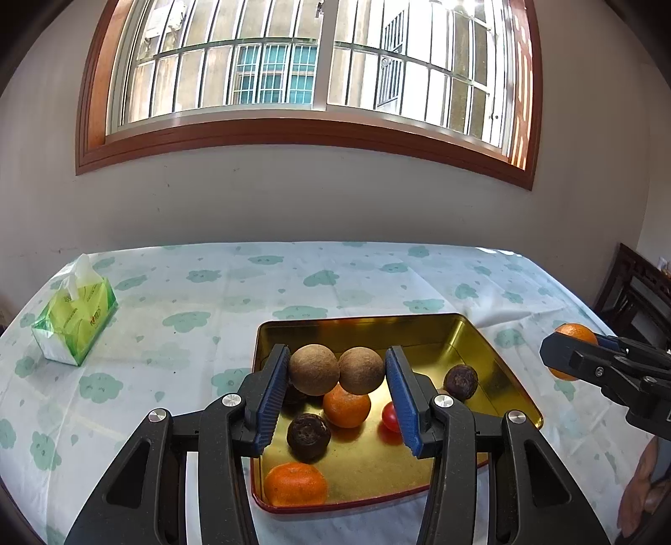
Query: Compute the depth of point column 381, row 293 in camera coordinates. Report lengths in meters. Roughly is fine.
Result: 0.41m
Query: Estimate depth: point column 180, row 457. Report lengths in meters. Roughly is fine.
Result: 0.06m
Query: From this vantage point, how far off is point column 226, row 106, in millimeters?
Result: 573mm
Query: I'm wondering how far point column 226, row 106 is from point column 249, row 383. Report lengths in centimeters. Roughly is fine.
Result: 79cm
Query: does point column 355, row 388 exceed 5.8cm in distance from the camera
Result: Yes
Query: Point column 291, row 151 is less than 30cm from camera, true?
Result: No
